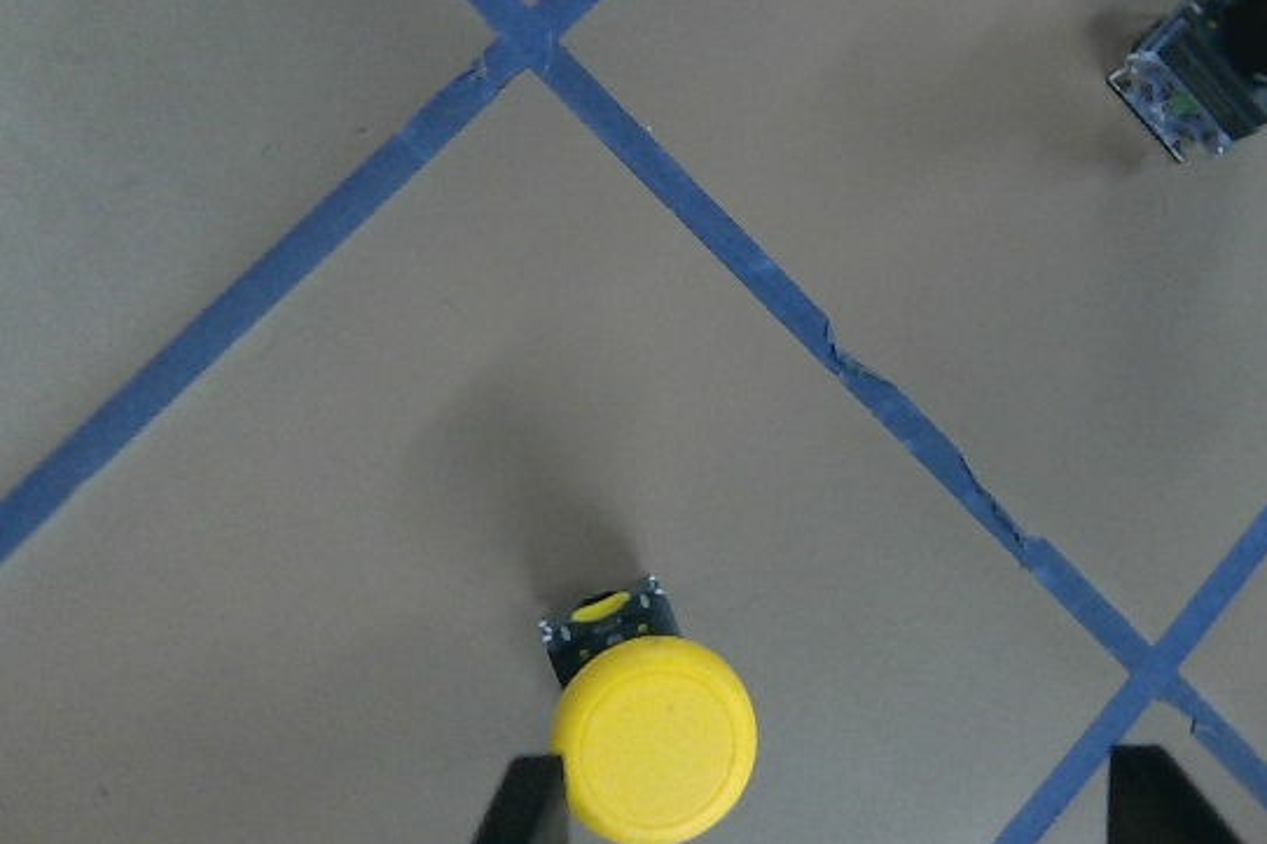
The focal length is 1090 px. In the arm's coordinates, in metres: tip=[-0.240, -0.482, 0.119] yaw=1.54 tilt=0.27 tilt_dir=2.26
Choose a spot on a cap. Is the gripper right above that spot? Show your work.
Cap: pixel (658, 730)
Spot straight below the gripper: (766, 725)
Error right in the image ≈ -0.021 m
Error up in the image ≈ 0.000 m
Image right, in the arm's axes = (cos(yaw), sin(yaw)) = (cos(1.54), sin(1.54)) = (0.031, 1.000)
Image up, in the arm's axes = (-sin(yaw), cos(yaw)) = (-1.000, 0.031)
Move = error right × image right + error up × image up = -0.021 × (0.031, 1.000) + 0.000 × (-1.000, 0.031) = (-0.001, -0.021) m
Target = tip + move = (-0.240, -0.482) + (-0.001, -0.021) = (-0.241, -0.503) m
Length of the move = √((-0.001)² + (-0.021)²) = 0.021 m
Lined up (within 0.02 m)? 0.021 ≥ 0.02, so no
